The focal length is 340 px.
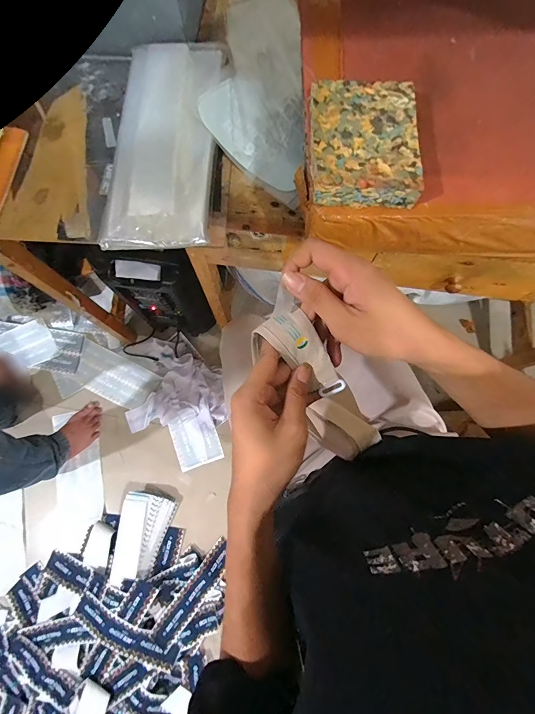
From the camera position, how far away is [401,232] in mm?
377

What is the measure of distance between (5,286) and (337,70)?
113.1 cm

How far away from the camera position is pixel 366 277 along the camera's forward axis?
265 millimetres

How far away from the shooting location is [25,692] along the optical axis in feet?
3.250

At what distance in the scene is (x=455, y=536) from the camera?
211 mm

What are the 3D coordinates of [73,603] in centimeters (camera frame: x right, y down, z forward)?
(-58.1, 73.9, 102.5)

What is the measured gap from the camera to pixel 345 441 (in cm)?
40.6

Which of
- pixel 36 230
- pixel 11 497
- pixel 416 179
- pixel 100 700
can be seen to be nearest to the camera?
pixel 416 179

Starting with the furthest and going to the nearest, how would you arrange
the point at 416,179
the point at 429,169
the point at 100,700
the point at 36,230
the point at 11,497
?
the point at 11,497
the point at 100,700
the point at 36,230
the point at 429,169
the point at 416,179

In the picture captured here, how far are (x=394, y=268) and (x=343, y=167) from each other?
0.303 m

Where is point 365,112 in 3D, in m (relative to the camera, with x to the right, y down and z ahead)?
(0.102, -0.255, 0.357)

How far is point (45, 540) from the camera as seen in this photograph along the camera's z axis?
3.617 feet

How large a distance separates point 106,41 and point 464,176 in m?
0.621

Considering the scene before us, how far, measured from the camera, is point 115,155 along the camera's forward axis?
1.740 ft

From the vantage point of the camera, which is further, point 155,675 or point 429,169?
point 155,675

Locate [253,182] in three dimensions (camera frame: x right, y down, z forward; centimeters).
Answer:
(-2.2, -26.7, 52.4)

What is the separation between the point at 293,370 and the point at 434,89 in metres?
0.381

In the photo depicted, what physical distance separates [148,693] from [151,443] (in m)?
0.690

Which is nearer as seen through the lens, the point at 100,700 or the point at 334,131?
the point at 334,131

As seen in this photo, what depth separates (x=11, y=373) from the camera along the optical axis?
118.2 centimetres

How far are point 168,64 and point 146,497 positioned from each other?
106.2 centimetres

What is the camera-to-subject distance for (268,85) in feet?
1.863
